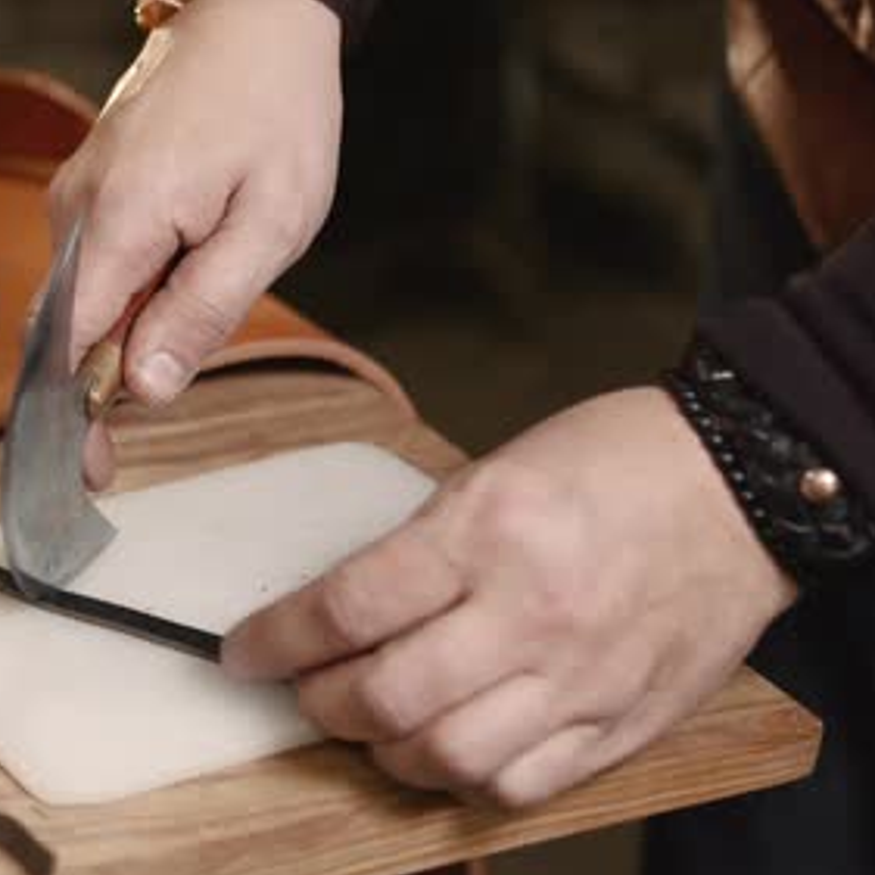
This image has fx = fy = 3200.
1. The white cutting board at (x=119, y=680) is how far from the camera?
The white cutting board at (x=119, y=680) lies at roughly 92.0 cm from the camera.
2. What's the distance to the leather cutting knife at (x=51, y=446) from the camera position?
Seen from the camera, the leather cutting knife at (x=51, y=446) lies at a depth of 95.1 cm.
